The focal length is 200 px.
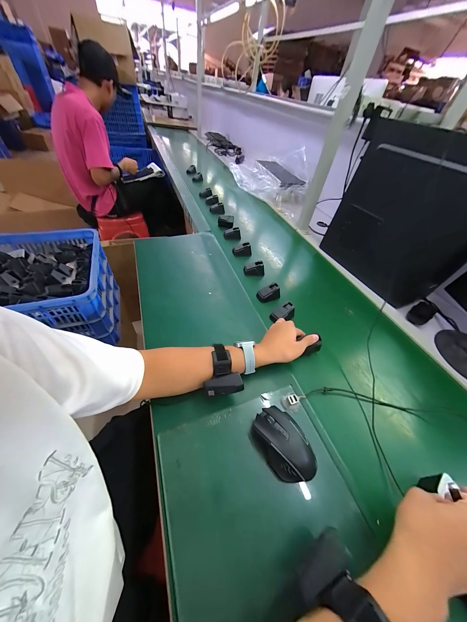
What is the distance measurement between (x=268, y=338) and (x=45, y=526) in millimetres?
413

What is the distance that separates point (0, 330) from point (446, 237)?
2.902ft

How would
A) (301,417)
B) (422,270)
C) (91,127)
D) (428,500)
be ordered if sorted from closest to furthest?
(428,500), (301,417), (422,270), (91,127)

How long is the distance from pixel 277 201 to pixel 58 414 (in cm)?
125.3

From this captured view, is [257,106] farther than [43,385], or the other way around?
[257,106]

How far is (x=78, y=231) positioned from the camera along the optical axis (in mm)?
810

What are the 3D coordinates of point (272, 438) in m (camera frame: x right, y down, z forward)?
(0.063, 0.208, 0.333)

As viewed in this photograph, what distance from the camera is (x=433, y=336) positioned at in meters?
0.591

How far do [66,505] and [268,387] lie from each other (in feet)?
1.144

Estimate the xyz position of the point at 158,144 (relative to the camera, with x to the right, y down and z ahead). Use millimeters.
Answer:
(-664, -1475, 1808)

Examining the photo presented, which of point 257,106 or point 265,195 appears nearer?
point 265,195

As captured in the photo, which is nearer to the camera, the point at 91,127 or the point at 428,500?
the point at 428,500

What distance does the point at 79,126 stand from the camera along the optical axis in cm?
102.9

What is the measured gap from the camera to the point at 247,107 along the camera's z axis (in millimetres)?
1673

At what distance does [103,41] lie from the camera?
1.563 m

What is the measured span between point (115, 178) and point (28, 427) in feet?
4.939

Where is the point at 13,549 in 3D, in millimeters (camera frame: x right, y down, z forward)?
(-221, 240, 205)

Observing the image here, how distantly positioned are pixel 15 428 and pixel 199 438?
9.97 inches

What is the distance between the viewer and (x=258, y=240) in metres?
1.276

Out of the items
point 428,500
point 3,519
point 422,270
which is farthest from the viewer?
point 422,270

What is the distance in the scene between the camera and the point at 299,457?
0.318m

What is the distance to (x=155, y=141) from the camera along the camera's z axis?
184.1cm

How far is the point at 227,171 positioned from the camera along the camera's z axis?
4.947ft
